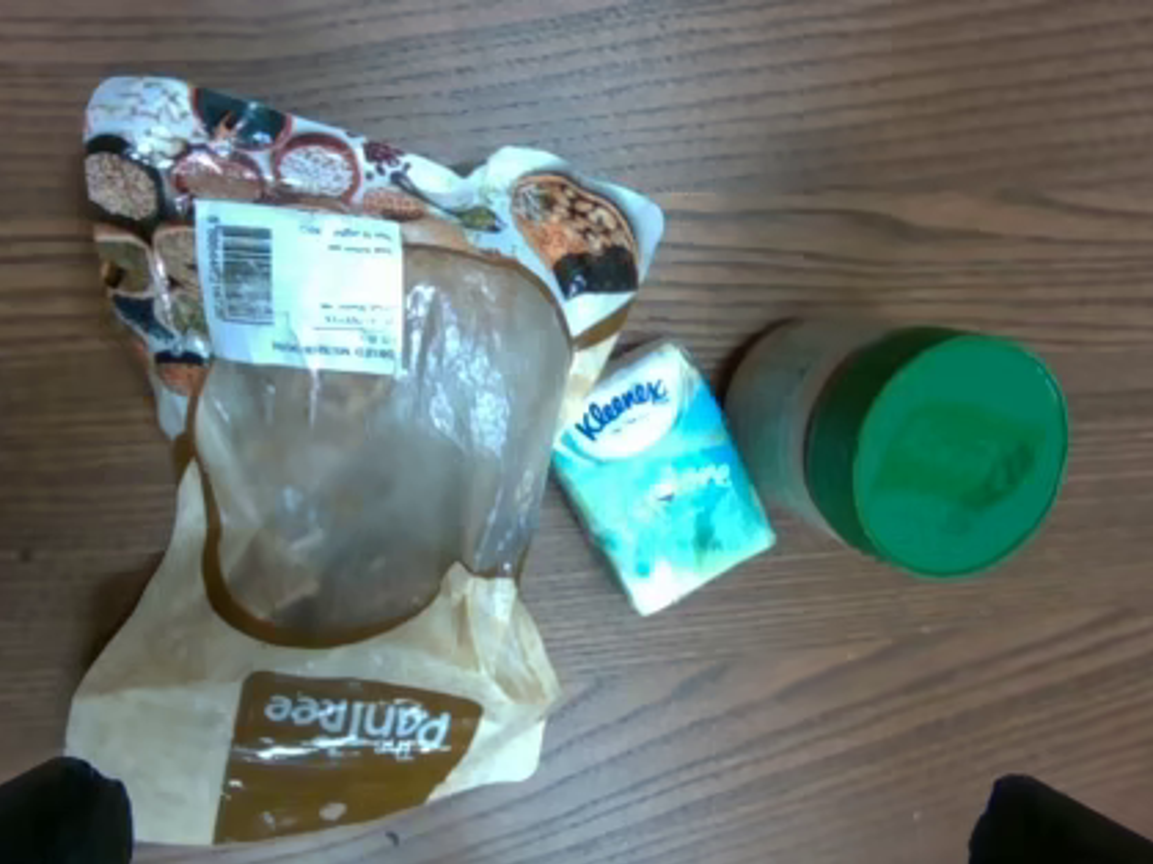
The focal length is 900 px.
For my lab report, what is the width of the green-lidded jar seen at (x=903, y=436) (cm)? Close to 6 centimeters.
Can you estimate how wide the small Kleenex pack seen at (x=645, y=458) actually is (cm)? Something like 5 centimeters.
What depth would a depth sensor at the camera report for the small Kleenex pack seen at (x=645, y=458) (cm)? 27 centimeters or so.
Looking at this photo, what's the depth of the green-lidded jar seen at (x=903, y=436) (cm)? That's 23 centimeters.
